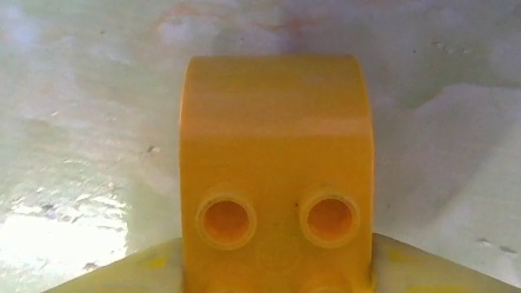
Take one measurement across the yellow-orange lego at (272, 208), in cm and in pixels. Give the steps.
Real size ≈ 3.1 cm
Opposite edges: (182, 208), (371, 208)
Apparent size = 371 − 182 = 189 px
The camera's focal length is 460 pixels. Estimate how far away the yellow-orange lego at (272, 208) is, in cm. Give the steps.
Depth = focal length × real size / apparent size = 460 × 3.1 / 189 = 7.5 cm
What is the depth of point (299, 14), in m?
0.10
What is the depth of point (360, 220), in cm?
7.4
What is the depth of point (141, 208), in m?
0.10
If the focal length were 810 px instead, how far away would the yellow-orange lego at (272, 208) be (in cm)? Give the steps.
Depth = focal length × real size / apparent size = 810 × 3.1 / 189 = 13.3 cm
